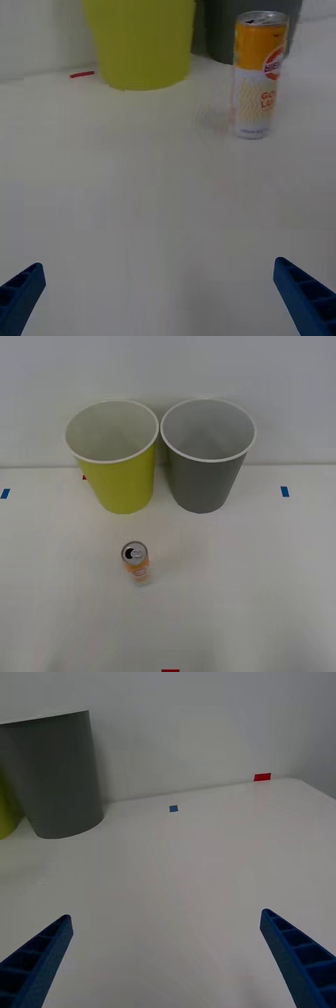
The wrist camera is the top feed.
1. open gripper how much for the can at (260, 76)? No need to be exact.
2 inches
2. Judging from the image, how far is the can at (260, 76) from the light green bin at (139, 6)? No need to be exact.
8 inches
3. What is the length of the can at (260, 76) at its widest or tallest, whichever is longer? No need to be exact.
5 inches
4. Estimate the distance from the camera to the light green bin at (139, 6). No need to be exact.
17 inches
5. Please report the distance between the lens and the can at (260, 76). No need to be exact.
13 inches
